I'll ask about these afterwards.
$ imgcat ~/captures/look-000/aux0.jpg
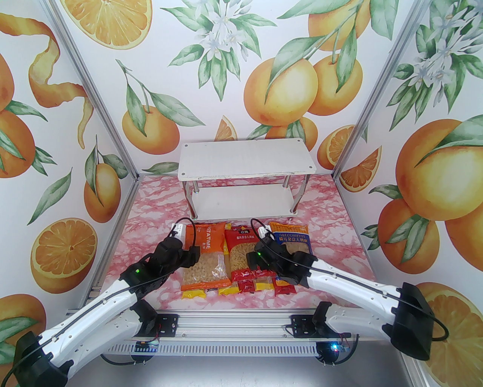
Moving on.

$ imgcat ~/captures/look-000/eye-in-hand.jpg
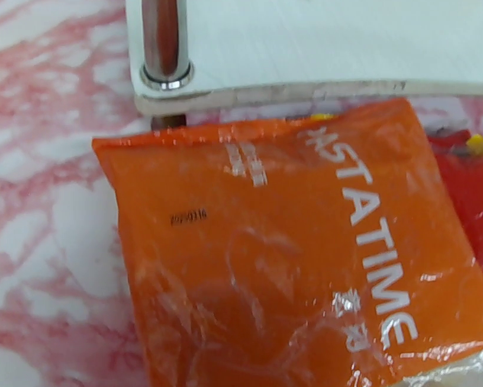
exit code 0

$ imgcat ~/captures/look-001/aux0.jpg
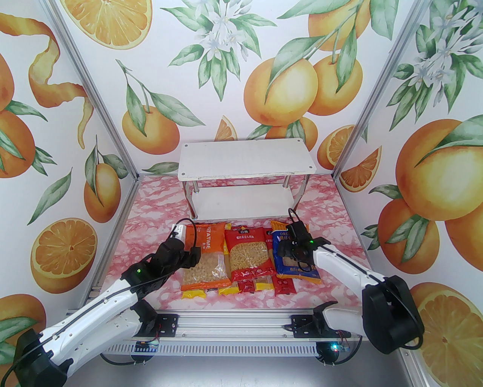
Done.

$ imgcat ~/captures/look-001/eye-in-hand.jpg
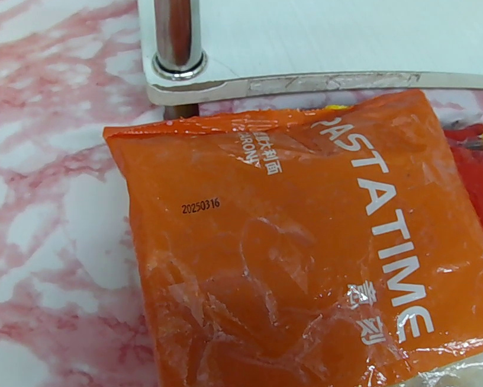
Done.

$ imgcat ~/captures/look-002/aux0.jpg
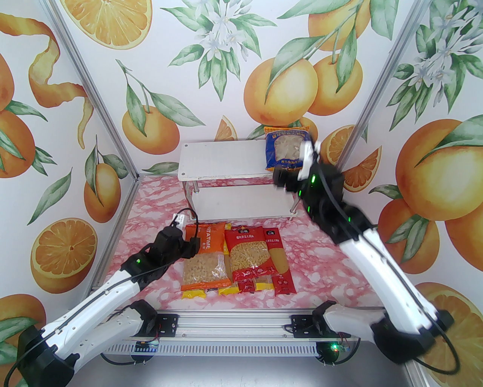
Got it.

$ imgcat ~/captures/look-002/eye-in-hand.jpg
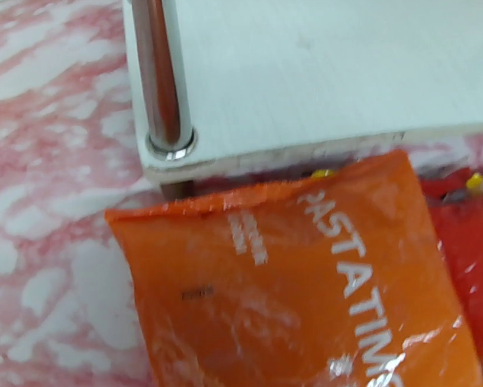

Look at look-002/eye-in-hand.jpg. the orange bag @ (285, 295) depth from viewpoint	0.176 metres
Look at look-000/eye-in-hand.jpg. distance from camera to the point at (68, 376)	0.194 metres
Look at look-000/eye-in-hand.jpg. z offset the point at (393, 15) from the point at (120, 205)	0.103 metres
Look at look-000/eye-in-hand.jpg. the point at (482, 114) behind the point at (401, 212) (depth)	0.173 metres
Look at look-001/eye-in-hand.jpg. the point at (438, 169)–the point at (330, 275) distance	0.075 metres
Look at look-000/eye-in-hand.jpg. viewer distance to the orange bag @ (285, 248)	0.159 metres
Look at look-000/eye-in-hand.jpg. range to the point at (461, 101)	0.339 metres
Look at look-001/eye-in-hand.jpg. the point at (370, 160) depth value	0.166 metres
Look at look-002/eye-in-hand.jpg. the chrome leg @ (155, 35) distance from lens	0.148 metres
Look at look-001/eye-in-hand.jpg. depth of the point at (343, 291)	0.147 metres
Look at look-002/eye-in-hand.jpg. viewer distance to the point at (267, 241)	0.189 metres
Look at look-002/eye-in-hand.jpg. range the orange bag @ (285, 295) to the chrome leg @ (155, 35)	0.125 metres
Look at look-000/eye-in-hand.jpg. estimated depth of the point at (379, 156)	0.179 metres
